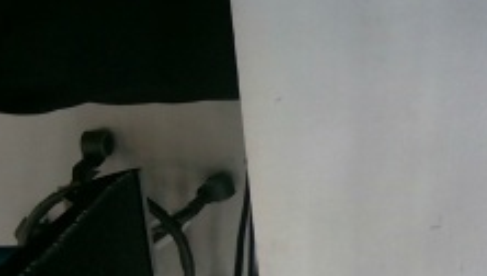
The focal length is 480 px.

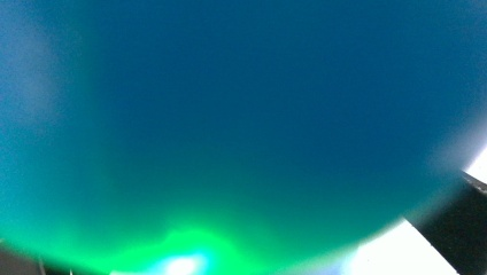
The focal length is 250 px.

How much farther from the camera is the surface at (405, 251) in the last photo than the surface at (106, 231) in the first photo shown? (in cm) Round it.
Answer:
4
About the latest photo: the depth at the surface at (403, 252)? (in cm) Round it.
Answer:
13
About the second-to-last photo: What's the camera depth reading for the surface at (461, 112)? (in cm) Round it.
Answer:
23
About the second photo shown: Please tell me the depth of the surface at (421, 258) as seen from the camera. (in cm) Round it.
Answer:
13
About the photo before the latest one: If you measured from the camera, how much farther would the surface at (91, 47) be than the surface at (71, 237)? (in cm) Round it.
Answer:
27
